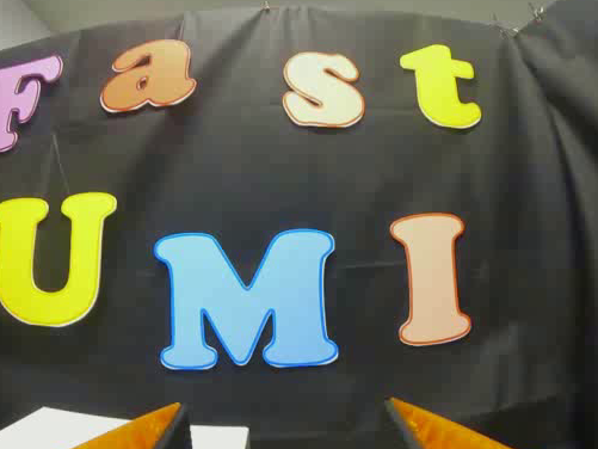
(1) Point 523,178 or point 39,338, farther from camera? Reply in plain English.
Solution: Comparing point 39,338 and point 523,178, the more distant object is point 523,178.
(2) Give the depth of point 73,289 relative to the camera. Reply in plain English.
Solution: Point 73,289 lies at roughly 65.5 centimetres from the camera.
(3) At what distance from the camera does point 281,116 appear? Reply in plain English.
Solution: Point 281,116 appears at a camera distance of 79.6 centimetres.
